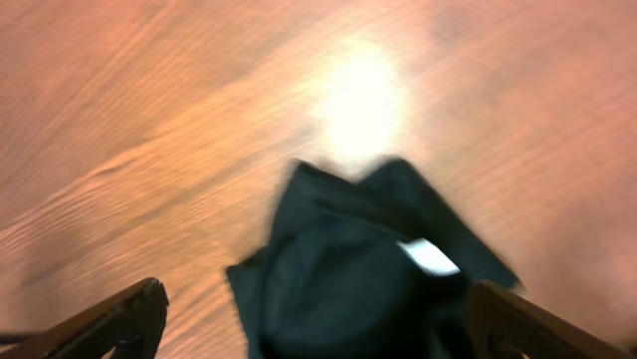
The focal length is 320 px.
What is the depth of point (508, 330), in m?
0.076
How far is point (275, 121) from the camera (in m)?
0.320
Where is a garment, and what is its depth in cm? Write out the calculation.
Location: (336, 298)
Edge pixels: (246, 259), (496, 257)
Size in the image = √((496 - 246)² + (259 - 257)²) = 250 px
True size ≈ 23.7 cm
Distance from the camera = focal length × true size / size in the image = 320 × 23.7 / 250 = 30.3 cm
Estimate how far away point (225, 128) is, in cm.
33.0
